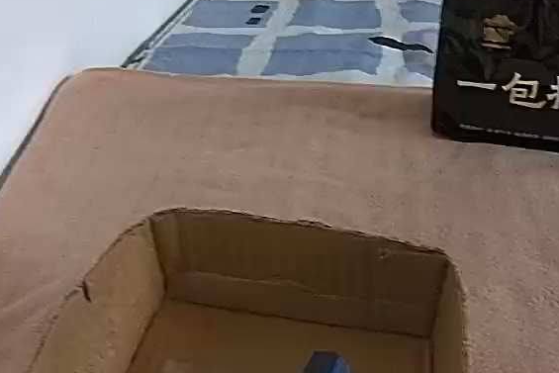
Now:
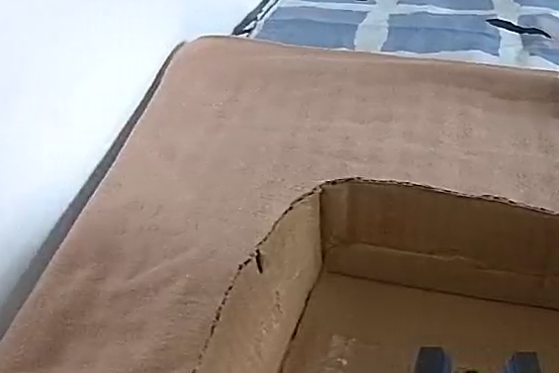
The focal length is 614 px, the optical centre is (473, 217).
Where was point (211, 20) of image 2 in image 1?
[101, 48]
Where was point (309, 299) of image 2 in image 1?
[150, 325]
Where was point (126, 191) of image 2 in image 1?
[4, 225]
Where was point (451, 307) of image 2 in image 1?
[283, 330]
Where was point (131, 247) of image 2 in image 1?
[3, 279]
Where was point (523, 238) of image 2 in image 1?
[343, 262]
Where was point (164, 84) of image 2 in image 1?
[47, 119]
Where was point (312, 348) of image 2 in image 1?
out of view
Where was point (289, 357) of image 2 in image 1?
out of view
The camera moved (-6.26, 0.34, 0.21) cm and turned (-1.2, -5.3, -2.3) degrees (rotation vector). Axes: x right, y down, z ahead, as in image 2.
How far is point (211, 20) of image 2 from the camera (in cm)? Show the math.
Match in image 1: (101, 48)
Lens distortion: too large to triangulate
Estimated depth ≈ 57.0 cm
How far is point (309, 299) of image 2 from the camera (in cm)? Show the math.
Match in image 1: (150, 325)
Lens distortion: too large to triangulate
Estimated depth ≈ 30.4 cm
